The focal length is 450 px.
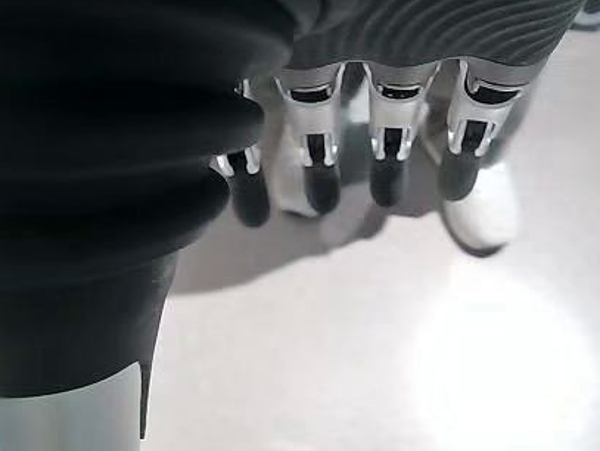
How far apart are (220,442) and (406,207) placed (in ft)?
1.41

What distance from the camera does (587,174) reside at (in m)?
0.65

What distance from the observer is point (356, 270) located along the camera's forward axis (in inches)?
26.28

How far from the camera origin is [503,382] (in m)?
0.55

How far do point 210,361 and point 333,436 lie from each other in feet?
0.68

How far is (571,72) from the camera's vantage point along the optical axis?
2.400ft

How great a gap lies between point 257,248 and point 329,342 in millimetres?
187

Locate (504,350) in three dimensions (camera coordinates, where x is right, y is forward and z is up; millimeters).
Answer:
(276, 572, -169)

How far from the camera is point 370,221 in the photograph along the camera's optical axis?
0.70 m

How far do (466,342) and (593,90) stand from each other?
18.48 inches

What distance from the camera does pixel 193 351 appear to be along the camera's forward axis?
2.184 feet

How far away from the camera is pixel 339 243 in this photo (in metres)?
0.69

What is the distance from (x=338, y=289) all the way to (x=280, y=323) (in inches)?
3.82

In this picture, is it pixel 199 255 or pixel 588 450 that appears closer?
pixel 588 450

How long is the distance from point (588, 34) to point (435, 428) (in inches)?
27.58

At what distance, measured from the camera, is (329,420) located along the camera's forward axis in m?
0.59

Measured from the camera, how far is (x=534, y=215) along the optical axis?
64.3cm

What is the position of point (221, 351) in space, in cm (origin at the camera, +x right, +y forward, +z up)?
(-11.1, 65.8, -18.4)

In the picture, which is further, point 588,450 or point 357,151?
point 357,151

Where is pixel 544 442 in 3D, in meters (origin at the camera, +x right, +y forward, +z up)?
(0.305, 0.513, -0.272)
